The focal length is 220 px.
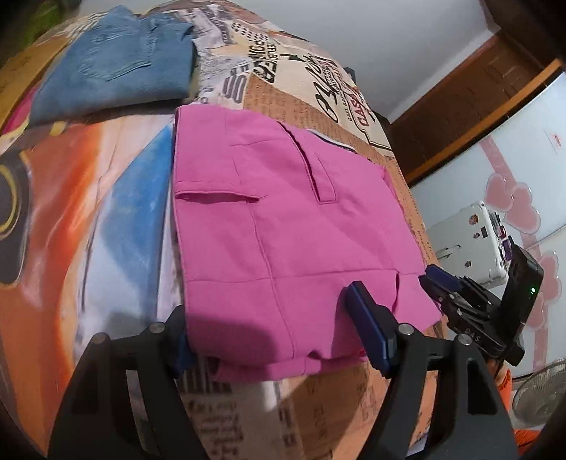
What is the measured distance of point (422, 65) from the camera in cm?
130.7

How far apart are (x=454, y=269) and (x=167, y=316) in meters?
1.018

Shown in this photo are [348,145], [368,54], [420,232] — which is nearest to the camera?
[348,145]

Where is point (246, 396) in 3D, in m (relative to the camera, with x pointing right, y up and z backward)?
(-0.018, -0.081, -0.083)

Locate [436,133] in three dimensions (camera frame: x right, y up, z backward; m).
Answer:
(1.431, 0.891, -1.534)

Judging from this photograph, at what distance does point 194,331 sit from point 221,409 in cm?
4.6

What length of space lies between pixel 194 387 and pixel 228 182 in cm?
11.4

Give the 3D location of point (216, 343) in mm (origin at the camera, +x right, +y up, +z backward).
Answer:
(-27, -46, -78)

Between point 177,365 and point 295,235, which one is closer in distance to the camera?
point 177,365

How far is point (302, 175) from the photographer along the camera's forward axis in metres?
0.157

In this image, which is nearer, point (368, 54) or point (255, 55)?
point (255, 55)

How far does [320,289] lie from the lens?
11.2 cm

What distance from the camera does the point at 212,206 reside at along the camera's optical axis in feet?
0.379

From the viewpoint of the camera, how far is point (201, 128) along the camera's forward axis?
142 mm

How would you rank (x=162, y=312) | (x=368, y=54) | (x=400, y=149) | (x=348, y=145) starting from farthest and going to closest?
1. (x=400, y=149)
2. (x=368, y=54)
3. (x=348, y=145)
4. (x=162, y=312)

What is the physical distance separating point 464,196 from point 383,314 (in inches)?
53.45

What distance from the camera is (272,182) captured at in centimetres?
14.2

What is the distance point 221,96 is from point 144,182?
0.152 meters

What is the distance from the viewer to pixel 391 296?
135mm

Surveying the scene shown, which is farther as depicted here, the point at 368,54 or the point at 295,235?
the point at 368,54

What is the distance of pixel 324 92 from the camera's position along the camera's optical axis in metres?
0.354

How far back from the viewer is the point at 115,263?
9.9 centimetres

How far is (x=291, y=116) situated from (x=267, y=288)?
0.266 m
